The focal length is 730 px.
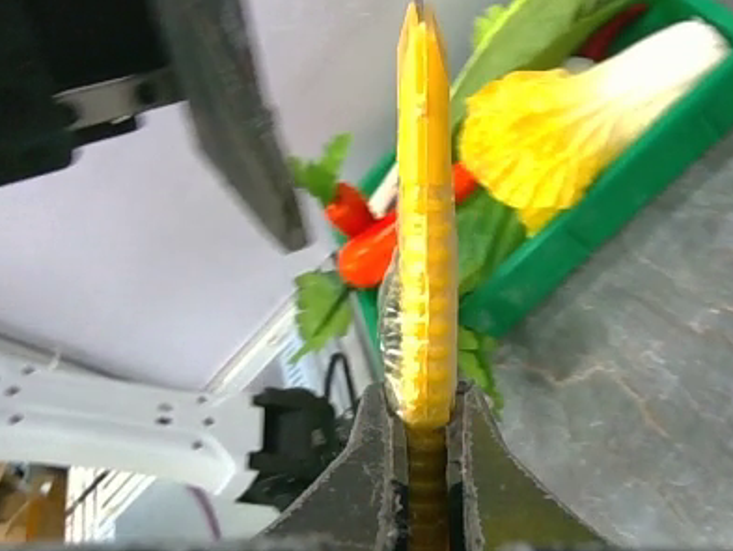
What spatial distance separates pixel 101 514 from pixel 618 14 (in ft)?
2.84

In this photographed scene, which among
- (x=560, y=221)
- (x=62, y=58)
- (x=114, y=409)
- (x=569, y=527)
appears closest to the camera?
(x=569, y=527)

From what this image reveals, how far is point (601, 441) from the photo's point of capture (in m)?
0.49

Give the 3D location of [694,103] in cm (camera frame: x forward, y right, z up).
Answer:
(47.9, 22.3, 11.7)

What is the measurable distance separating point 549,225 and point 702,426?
17.6 centimetres

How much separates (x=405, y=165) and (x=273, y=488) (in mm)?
434

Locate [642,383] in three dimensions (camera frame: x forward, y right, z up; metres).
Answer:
(0.482, 0.190, -0.074)

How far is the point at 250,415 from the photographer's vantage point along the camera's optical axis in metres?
0.52

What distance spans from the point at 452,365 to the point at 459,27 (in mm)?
650

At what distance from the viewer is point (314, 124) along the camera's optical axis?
74.1cm

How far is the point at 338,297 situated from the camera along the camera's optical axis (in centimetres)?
67.2

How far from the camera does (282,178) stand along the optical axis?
14.0 cm

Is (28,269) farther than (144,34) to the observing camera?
Yes

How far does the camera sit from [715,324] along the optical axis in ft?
1.51

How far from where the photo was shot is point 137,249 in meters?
0.79

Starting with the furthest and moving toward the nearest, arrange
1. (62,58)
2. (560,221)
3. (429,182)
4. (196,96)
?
(560,221) > (62,58) > (196,96) > (429,182)

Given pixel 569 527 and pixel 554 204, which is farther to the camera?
pixel 554 204

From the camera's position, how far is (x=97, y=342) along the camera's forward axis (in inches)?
33.46

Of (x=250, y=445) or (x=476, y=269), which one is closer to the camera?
(x=250, y=445)

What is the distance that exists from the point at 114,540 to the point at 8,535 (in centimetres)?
181.3

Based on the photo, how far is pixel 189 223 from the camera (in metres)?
0.78

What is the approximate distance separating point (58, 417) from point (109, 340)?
1.314ft

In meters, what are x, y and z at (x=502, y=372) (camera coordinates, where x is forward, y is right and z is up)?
(0.580, 0.111, -0.079)
